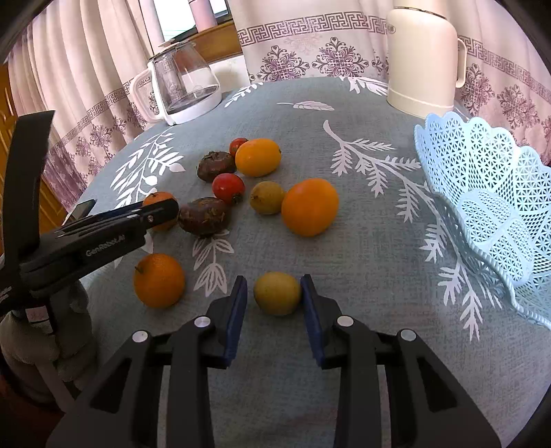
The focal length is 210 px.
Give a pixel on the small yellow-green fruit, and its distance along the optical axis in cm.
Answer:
(277,293), 10.7 cm

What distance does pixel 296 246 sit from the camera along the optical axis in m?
0.145

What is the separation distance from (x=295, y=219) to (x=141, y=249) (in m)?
0.153

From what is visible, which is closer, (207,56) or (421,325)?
(421,325)

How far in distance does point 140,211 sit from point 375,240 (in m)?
0.171

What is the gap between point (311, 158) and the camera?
205 mm

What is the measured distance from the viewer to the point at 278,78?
473mm

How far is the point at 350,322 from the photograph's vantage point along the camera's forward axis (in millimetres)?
74

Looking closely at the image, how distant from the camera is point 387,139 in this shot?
20.2 centimetres

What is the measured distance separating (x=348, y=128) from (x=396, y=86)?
0.490 feet

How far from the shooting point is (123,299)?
0.471 ft

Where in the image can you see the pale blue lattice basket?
[482, 192]

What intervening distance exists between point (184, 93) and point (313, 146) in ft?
1.174

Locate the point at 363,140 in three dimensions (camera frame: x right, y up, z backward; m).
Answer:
(0.100, 0.096, -0.207)

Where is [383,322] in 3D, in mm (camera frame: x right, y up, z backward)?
(62, -54, -99)

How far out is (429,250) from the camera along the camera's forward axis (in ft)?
0.384

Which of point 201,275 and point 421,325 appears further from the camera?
point 201,275

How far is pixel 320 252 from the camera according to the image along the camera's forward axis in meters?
0.138
